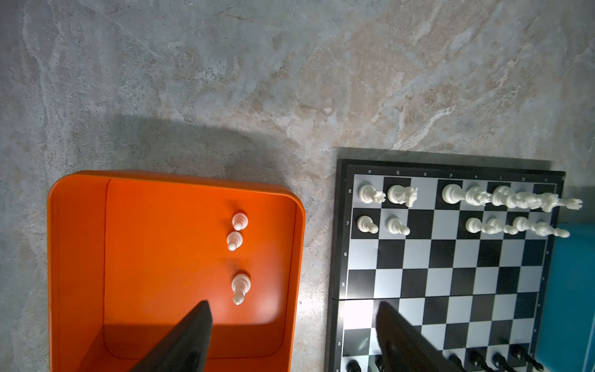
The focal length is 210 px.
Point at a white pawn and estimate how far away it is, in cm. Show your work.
Position in the image: (395, 228)
Endpoints: (388, 221), (405, 235)
Size in the image = √((405 − 388)² + (235 − 221)²) = 22 px
Physical size ≈ 2.1 cm
Depth = focal length × physical size / size in the image = 210 × 2.1 / 22 = 20.0 cm
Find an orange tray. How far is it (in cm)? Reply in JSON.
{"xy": [141, 257], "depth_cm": 21.0}
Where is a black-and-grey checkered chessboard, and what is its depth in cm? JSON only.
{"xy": [461, 282], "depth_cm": 24.6}
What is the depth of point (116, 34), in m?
0.190
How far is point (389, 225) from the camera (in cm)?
22.2
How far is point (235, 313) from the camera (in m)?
0.227
